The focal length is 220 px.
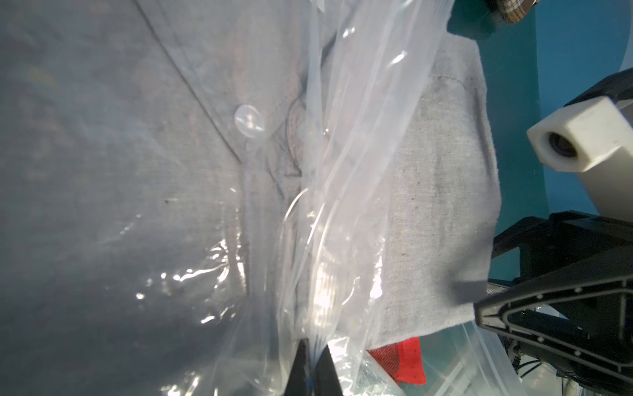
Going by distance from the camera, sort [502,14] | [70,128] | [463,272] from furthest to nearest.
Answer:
[502,14] → [463,272] → [70,128]

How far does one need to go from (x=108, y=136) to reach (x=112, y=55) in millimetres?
27

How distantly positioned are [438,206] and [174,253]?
147 mm

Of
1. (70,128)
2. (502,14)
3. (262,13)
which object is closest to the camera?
(70,128)

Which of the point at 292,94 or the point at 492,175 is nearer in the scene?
the point at 292,94

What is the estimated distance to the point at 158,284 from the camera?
8.8cm

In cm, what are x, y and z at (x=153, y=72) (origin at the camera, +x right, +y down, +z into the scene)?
(-6.0, -4.5, 8.4)

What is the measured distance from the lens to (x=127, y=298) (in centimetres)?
8.4

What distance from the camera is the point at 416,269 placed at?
13.6 centimetres

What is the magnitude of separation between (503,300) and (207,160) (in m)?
0.174

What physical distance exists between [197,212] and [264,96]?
5.4 centimetres

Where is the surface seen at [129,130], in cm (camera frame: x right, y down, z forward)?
(-6.7, -2.4, 8.1)

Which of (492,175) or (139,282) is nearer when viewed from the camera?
(139,282)

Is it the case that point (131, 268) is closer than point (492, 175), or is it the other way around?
point (131, 268)

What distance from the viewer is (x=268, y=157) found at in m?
0.097

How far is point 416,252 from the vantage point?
0.448 ft

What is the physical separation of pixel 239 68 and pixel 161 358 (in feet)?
0.386

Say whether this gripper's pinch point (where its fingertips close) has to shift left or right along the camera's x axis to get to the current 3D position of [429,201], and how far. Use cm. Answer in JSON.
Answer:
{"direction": "right", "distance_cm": 7.3}

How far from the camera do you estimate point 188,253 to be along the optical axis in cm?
8.9

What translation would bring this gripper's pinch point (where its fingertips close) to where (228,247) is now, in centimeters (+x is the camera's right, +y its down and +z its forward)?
(-3.8, -3.1, 0.4)

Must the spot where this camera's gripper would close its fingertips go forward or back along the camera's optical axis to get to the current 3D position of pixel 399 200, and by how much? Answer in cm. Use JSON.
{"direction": "forward", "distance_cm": 3.8}

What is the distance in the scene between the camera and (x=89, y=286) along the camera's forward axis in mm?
78

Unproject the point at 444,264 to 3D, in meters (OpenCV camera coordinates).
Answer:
(0.086, 0.039, 0.144)

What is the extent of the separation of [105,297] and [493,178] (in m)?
0.220

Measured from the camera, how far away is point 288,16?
0.097m

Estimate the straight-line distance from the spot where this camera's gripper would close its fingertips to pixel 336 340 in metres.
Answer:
0.032

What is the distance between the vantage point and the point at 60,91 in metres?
0.073
